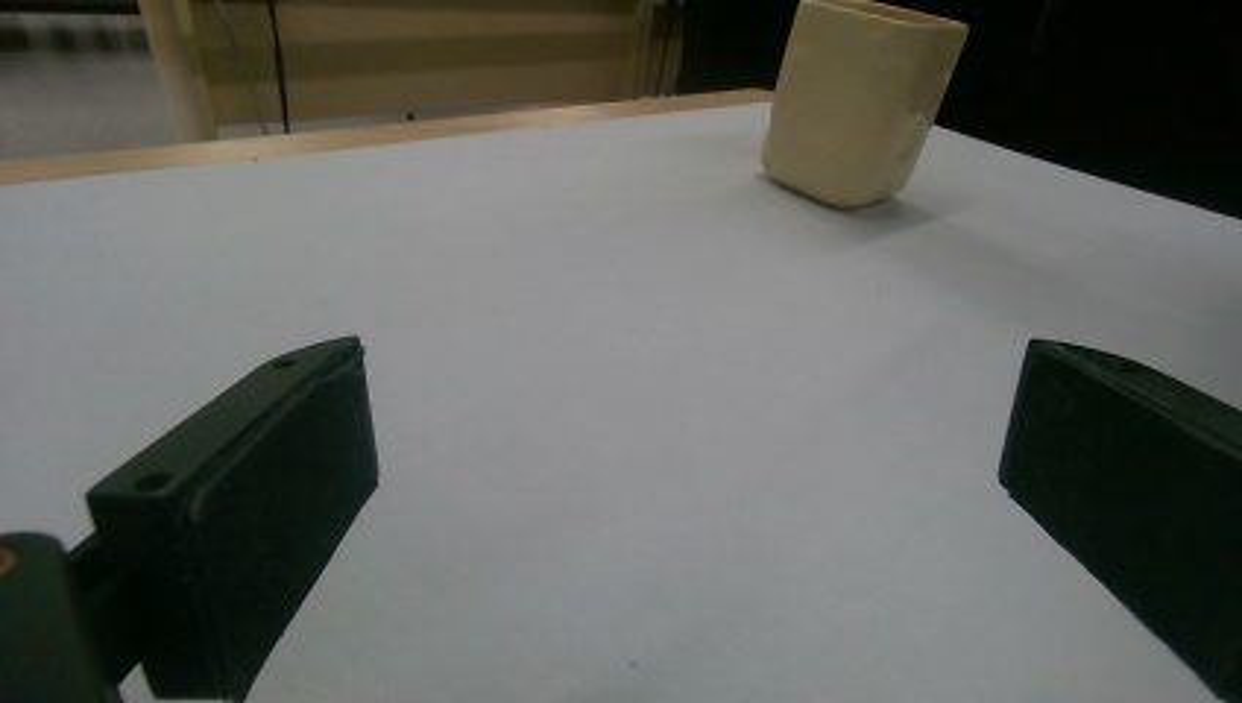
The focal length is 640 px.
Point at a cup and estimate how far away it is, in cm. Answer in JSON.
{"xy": [874, 51], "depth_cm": 35.4}
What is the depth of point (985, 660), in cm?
16.4
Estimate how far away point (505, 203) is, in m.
0.352
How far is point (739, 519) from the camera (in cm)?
19.2
